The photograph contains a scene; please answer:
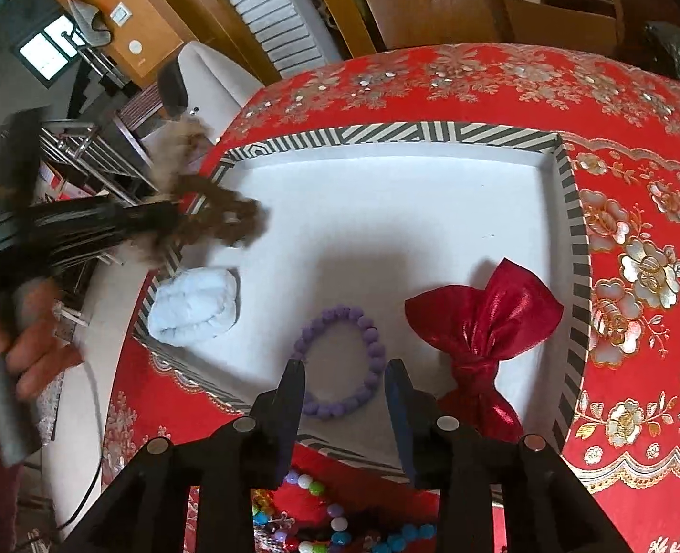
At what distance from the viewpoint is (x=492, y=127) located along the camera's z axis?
171 millimetres

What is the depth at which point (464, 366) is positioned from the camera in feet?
0.426

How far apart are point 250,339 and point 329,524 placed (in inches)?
5.59

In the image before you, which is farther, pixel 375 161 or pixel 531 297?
pixel 375 161

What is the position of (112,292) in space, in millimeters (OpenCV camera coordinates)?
(-1907, 106, 1934)

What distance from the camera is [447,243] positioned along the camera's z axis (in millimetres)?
184

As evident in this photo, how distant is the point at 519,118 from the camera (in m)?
0.214

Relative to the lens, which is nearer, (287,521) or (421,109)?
(287,521)

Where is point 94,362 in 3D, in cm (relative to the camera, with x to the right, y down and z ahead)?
(-198.5, 65.6, 168.6)

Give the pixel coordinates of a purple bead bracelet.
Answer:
(378,356)

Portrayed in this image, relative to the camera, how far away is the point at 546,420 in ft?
0.343

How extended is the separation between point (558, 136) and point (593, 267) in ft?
0.324

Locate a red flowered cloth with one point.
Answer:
(647,194)

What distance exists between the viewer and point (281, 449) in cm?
7.1

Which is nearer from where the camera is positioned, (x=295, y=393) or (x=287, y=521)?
(x=295, y=393)

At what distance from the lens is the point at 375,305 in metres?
0.184

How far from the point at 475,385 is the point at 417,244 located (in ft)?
0.332

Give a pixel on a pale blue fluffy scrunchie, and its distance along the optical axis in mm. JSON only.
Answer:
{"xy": [194, 306], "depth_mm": 209}

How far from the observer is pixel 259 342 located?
206mm

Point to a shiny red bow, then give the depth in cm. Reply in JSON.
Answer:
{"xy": [485, 323], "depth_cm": 13.4}

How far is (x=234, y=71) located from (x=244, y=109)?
0.312 metres
